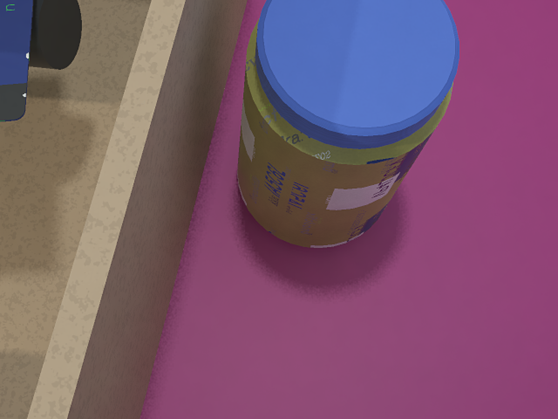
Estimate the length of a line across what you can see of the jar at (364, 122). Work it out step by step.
Actual size ≈ 7.1 cm
Edges: (241, 113), (435, 128)
Size in the image = √((435 - 241)² + (128 - 113)²) = 195 px
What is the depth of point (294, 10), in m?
0.276
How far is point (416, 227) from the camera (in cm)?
39.7
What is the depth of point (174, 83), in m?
0.247
